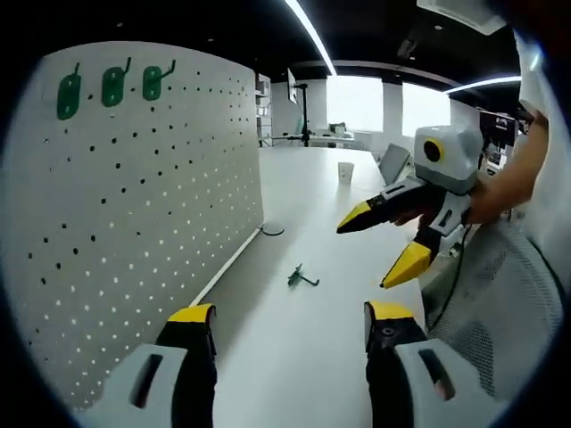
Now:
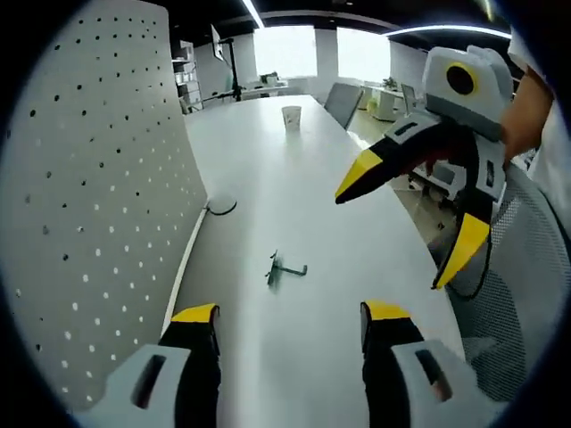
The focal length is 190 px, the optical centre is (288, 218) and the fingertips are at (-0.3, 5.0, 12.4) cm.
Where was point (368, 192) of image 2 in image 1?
[361, 229]
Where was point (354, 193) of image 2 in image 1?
[350, 228]
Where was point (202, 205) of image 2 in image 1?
[258, 225]
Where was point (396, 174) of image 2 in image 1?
[383, 220]
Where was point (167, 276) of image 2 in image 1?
[207, 274]
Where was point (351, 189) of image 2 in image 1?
[348, 225]
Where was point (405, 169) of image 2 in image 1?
[393, 219]
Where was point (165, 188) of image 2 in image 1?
[229, 201]
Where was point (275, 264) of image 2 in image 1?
[297, 272]
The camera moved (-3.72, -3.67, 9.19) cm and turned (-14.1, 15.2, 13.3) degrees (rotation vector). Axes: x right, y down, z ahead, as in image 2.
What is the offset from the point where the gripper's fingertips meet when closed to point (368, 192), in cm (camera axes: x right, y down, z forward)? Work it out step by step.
Match in image 1: (361, 229)
Lens distortion: small
With the camera's turn undone = (361, 229) rotated by (14.1, -15.2, -13.3) degrees = (304, 172)
Shift in x = 304 - 368 = -64 px
Pixels from centre = 304 - 288 = 16 px
Depth = (focal length * move right - pixels from centre * move ahead) / shift = (190 * (-3.72) - 16 * 9.19) / (-64) = (-706.8 - 147.04) / (-64) = -853.84 / (-64) = 13.3 cm
Right of the camera ≈ 6.0 cm
Down from the camera ≈ -1.9 cm
Offset = (right, down, depth) - fingertips = (6.0, -1.9, 13.3) - (-0.3, 5.0, 12.4) = (6.3, -6.9, 0.9) cm
Between the fingers? no
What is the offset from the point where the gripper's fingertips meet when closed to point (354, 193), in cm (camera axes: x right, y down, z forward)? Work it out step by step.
Match in image 1: (350, 228)
Lens distortion: small
With the camera's turn undone = (350, 228) rotated by (14.1, -15.2, -13.3) degrees = (294, 173)
Shift in x = 294 - 354 = -60 px
Pixels from centre = 294 - 288 = 6 px
Depth = (focal length * move right - pixels from centre * move ahead) / shift = (190 * (-3.72) - 6 * 9.19) / (-60) = (-706.8 - 55.14) / (-60) = -761.94 / (-60) = 12.7 cm
Right of the camera ≈ 4.7 cm
Down from the camera ≈ -1.7 cm
Offset = (right, down, depth) - fingertips = (4.7, -1.7, 12.7) - (-0.3, 5.0, 12.4) = (5.0, -6.7, 0.3) cm
Between the fingers? no
